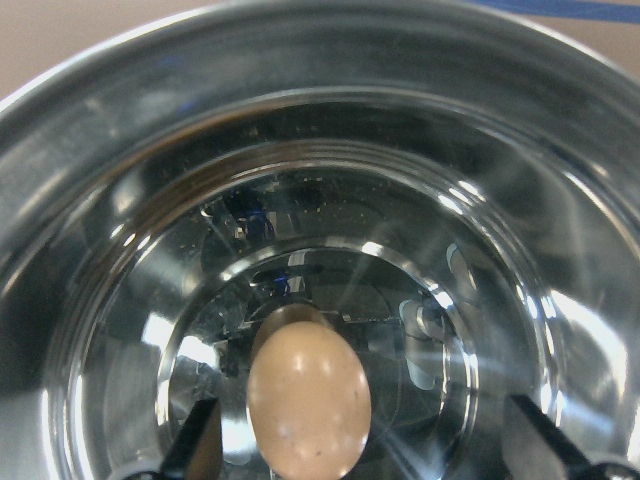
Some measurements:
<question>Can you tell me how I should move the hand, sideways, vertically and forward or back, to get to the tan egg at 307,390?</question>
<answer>Relative to the jaws and in their own frame, the tan egg at 307,390 is 17 mm to the left, 11 mm up and 10 mm back.</answer>
